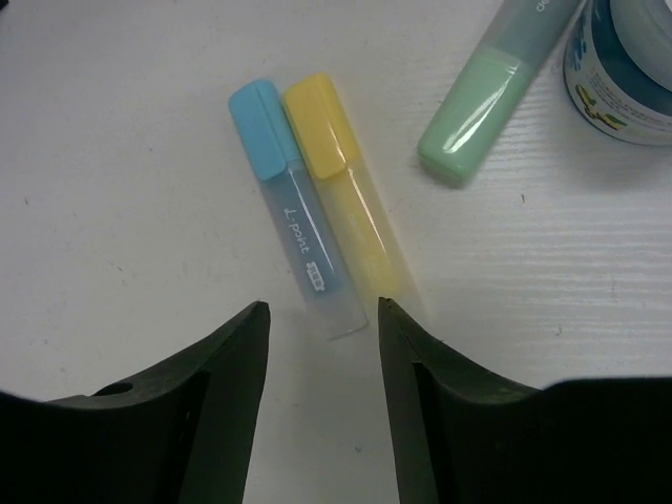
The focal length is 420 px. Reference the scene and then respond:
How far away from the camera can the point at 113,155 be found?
0.221 metres

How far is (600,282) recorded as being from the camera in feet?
0.502

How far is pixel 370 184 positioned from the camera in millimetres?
170

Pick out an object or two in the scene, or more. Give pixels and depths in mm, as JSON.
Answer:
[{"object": "pale green stick", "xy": [483, 105], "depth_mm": 147}, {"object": "yellow stick", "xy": [347, 200], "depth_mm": 169}, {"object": "light blue stick", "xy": [294, 221], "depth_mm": 176}, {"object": "round blue-and-white cylinder", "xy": [625, 63], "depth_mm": 107}]

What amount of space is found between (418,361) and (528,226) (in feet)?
0.320

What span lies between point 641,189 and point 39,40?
12.08 inches

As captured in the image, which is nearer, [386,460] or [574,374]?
[574,374]

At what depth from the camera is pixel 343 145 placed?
16.5 cm

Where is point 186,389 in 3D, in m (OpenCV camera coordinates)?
(-0.027, 0.024, 0.074)

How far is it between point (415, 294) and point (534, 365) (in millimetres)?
54

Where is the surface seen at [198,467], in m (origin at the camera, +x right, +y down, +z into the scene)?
(-0.025, 0.039, 0.075)

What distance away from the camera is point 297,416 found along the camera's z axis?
195 millimetres

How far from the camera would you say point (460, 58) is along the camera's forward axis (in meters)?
0.164

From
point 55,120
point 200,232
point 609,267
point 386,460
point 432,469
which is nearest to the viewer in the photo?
point 432,469

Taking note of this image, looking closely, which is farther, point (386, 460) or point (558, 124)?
point (386, 460)

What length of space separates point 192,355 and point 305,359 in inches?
4.06

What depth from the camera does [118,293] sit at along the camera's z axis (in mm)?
225

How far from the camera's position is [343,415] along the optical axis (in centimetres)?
18.8
